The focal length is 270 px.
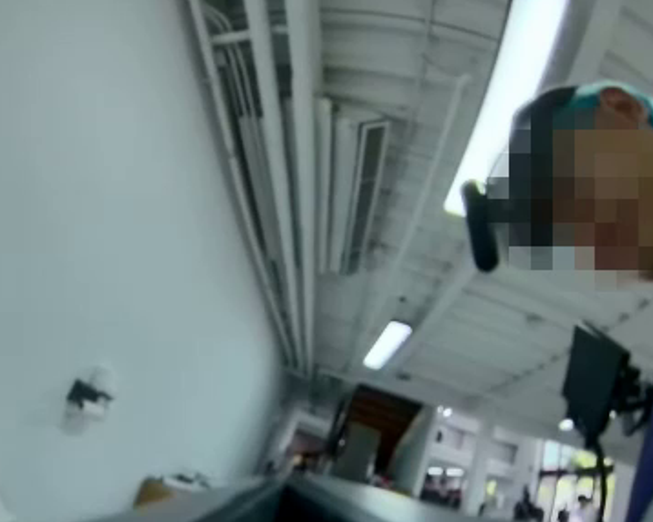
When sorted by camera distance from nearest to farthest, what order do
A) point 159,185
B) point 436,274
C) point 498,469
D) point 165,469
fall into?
point 159,185
point 165,469
point 436,274
point 498,469

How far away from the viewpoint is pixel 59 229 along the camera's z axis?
651mm

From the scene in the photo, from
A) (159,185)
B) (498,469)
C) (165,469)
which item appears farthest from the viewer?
(498,469)

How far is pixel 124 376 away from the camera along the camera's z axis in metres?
0.96

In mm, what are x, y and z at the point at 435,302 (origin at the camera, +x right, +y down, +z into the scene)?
(933, 319, 2314)

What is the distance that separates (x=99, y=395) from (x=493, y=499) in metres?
5.17

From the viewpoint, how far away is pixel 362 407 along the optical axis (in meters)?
4.03

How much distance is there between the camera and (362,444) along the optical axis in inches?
128.66

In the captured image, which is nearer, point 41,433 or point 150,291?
point 41,433

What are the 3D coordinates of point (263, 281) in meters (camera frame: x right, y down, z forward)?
(-0.577, 0.181, 2.500)

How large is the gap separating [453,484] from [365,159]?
14.221 feet

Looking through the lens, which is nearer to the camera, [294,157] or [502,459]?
[294,157]

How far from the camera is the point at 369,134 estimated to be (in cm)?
138.8

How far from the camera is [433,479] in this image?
309.3 cm

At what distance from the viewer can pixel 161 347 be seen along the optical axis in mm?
1220

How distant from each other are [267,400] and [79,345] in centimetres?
315.7

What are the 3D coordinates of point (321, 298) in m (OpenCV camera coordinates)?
(-0.044, 0.389, 2.900)

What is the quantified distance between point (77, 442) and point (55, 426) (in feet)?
0.53

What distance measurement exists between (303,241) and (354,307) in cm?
122.6

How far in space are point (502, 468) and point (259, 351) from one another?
4.26m

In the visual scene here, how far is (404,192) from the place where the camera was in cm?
185.1

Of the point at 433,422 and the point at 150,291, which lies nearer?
the point at 150,291

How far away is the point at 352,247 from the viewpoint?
203.8cm
